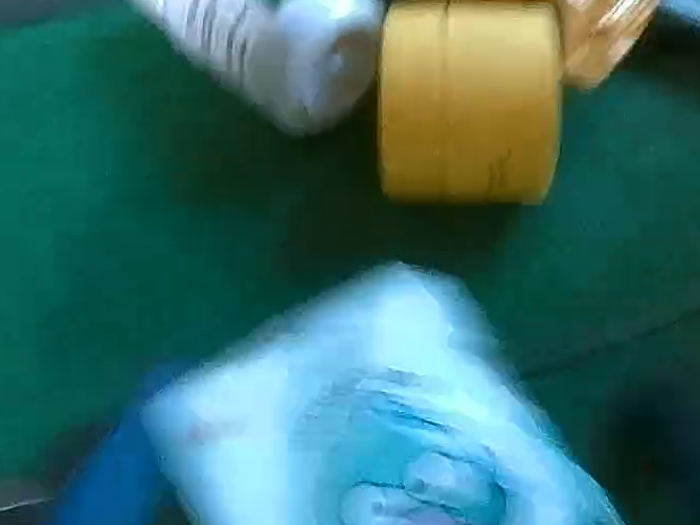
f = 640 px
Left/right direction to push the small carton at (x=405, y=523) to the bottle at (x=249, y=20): left.
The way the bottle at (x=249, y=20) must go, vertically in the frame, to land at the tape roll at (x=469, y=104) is down.
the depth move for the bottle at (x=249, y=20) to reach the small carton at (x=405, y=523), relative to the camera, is closer
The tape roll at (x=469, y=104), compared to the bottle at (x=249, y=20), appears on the right side in the image.
